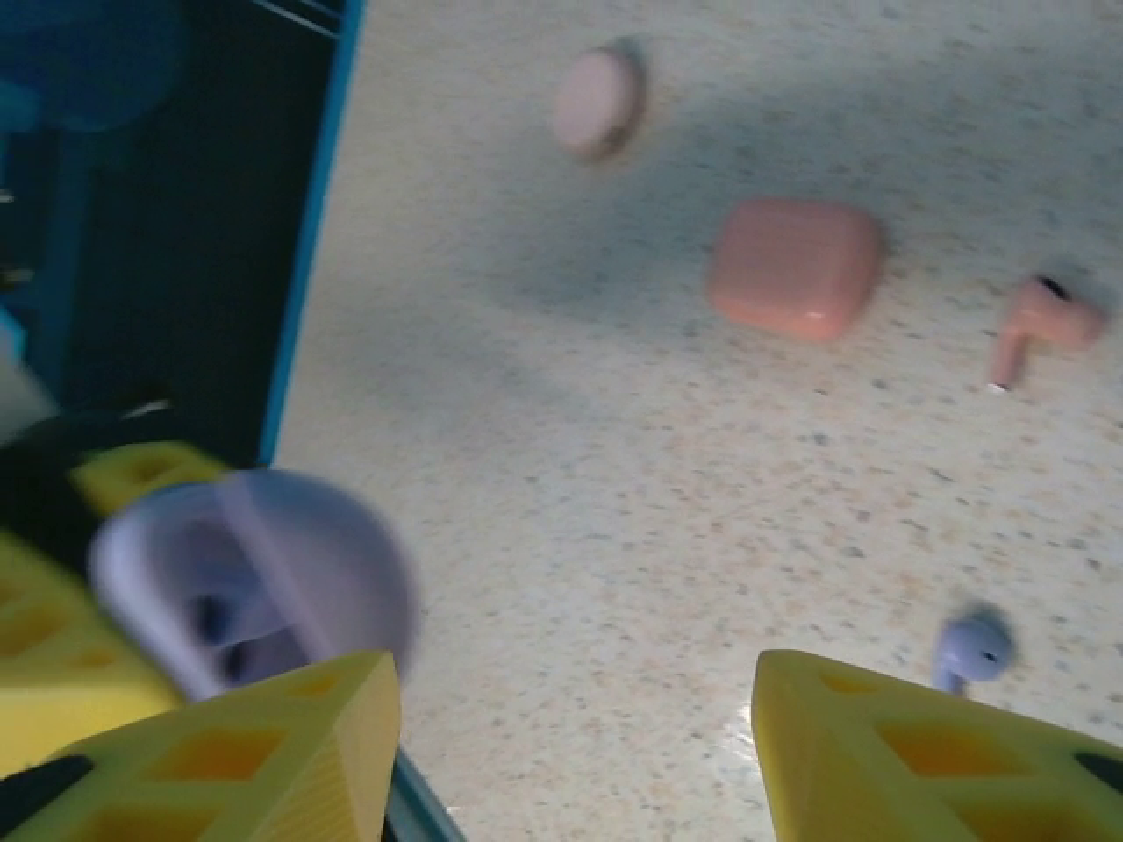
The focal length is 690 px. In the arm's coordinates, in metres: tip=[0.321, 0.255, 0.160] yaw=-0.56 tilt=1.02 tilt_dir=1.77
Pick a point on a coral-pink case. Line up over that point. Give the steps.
Coral-pink case: pixel (795, 269)
Where the gripper would land: (961, 624)
Gap right in the image ≈ -0.031 m
Gap up in the image ≈ 0.110 m
Image right, in the arm's axes = (cos(yaw), sin(yaw)) = (cos(-0.56), sin(-0.56)) = (0.847, -0.531)
Image up, in the arm's axes = (-sin(yaw), cos(yaw)) = (0.531, 0.847)
Move = gap right × image right + gap up × image up = -0.031 × (0.847, -0.531) + 0.110 × (0.531, 0.847) = (0.032, 0.110) m
Target = tip + move = (0.321, 0.255) + (0.032, 0.110) = (0.353, 0.365) m
Length of the move = √(0.032² + 0.110²) = 0.115 m
Lined up before moving (within 0.02 m)? 0.115 ≥ 0.02, so no
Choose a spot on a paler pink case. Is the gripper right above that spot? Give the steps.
Paler pink case: pixel (597, 102)
Where the gripper would land: (961, 624)
Gap right in the image ≈ -0.120 m
Gap up in the image ≈ 0.222 m
Image right, in the arm's axes = (cos(yaw), sin(yaw)) = (cos(-0.56), sin(-0.56)) = (0.847, -0.531)
Image up, in the arm's axes = (-sin(yaw), cos(yaw)) = (0.531, 0.847)
Move = gap right × image right + gap up × image up = -0.120 × (0.847, -0.531) + 0.222 × (0.531, 0.847) = (0.016, 0.252) m
Target = tip + move = (0.321, 0.255) + (0.016, 0.252) = (0.337, 0.507) m
Length of the move = √(0.016² + 0.252²) = 0.253 m
Lined up (within 0.02 m)? 0.253 ≥ 0.02, so no
